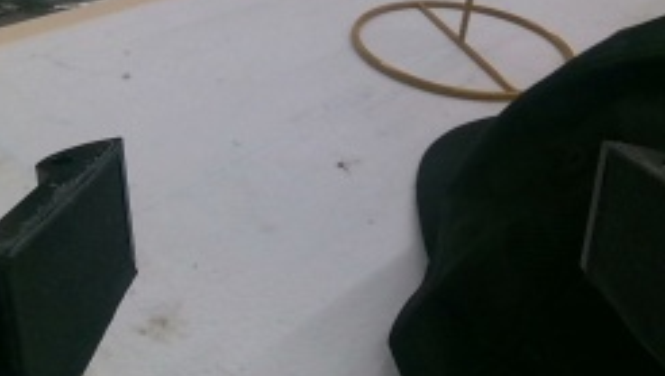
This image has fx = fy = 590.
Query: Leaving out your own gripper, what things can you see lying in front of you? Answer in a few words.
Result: A black cap and a tan ring with bars
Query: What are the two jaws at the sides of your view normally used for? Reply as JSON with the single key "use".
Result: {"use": "gripping and holding objects"}
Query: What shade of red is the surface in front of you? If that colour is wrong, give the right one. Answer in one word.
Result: White
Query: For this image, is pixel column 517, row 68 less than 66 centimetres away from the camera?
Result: yes
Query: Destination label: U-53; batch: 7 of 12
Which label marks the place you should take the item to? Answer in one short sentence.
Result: The destination label is U-53.
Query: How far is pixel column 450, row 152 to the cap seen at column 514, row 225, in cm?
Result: 15.8
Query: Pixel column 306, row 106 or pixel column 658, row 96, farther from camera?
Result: pixel column 306, row 106
